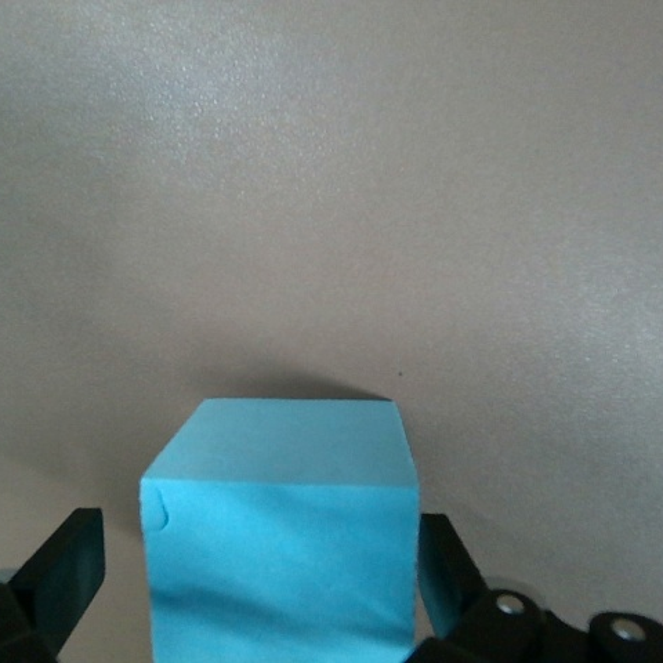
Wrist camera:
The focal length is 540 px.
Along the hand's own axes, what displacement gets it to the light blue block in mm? right by 7 / up by 29 / back by 46
